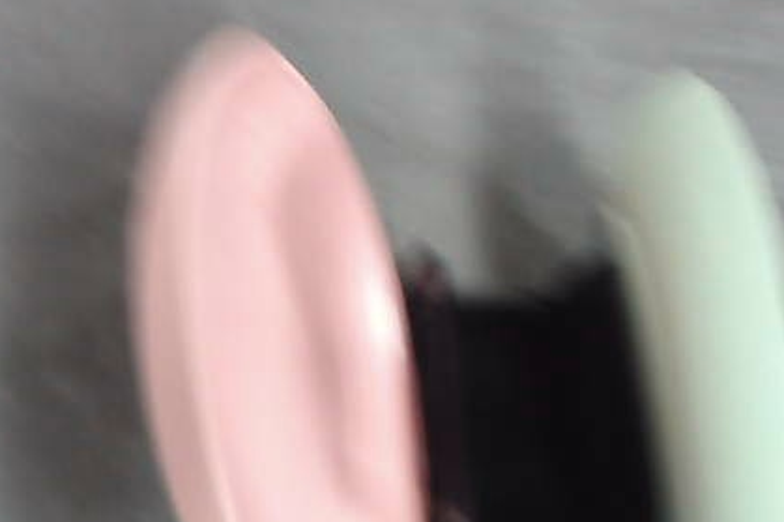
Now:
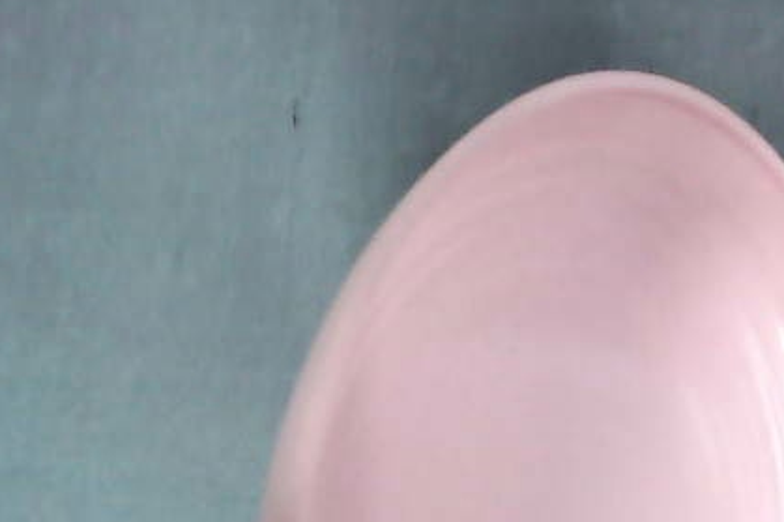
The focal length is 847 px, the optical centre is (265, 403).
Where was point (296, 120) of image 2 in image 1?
out of view
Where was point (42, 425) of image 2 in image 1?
out of view
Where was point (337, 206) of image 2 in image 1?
out of view
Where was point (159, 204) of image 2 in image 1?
out of view
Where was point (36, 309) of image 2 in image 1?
out of view
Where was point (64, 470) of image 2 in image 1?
out of view
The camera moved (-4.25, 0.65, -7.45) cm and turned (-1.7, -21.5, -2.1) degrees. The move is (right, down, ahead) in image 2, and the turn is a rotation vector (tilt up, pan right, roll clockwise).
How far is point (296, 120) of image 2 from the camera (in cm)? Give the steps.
Match in image 1: out of view, so can't triangulate
Depth ≈ 46.6 cm
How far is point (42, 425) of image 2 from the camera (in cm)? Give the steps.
Match in image 1: out of view, so can't triangulate
Depth ≈ 45.3 cm
